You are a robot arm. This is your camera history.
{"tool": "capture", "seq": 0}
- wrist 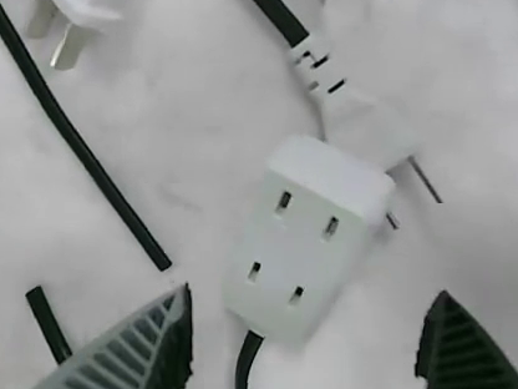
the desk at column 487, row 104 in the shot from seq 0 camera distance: 15.0 centimeters
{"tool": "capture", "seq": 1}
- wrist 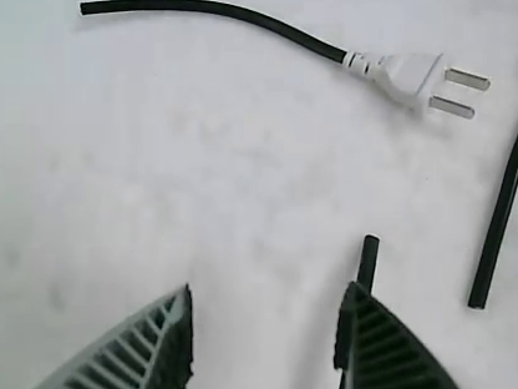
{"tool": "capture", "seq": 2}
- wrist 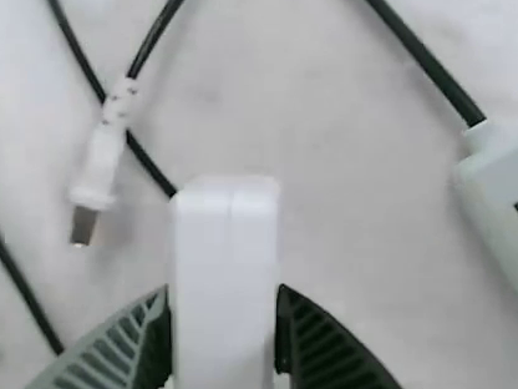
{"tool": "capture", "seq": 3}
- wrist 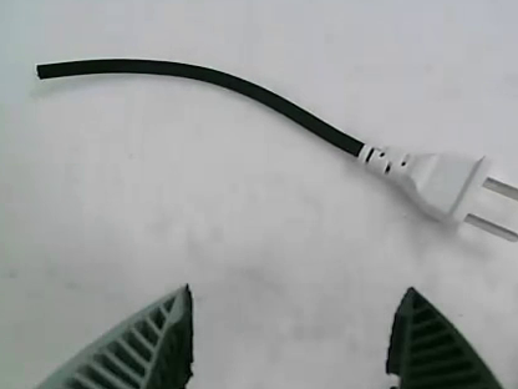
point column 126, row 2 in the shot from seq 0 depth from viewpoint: 14.5 centimeters
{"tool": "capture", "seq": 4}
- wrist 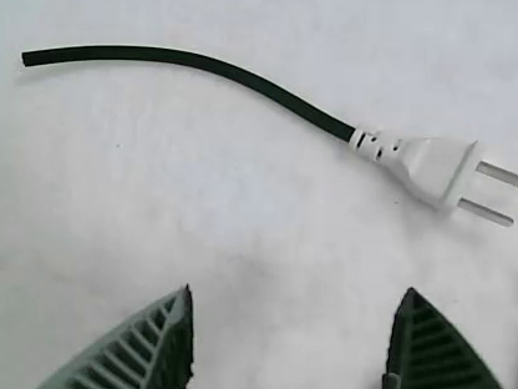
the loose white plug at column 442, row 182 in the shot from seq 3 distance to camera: 17.8 centimeters
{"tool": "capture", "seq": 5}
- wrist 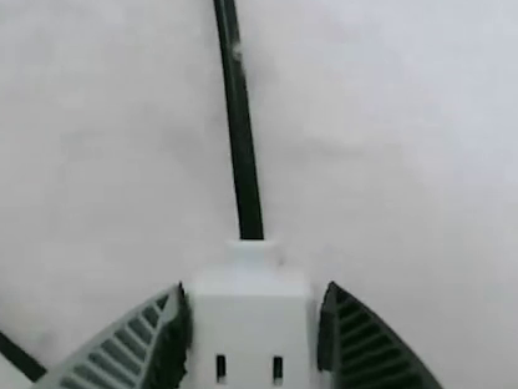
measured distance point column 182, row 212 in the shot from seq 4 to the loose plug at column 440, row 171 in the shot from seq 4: 8.4 centimeters
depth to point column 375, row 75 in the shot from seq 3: 20.4 centimeters
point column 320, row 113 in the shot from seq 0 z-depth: 15.1 centimeters
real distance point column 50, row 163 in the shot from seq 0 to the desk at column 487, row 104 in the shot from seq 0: 12.0 centimeters
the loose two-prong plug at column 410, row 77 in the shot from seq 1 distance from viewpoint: 21.3 centimeters
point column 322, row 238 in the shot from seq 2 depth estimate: 18.0 centimeters
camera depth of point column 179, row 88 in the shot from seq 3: 21.3 centimeters
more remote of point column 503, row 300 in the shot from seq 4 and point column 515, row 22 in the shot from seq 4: point column 515, row 22 in the shot from seq 4
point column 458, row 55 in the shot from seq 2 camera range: 17.1 centimeters
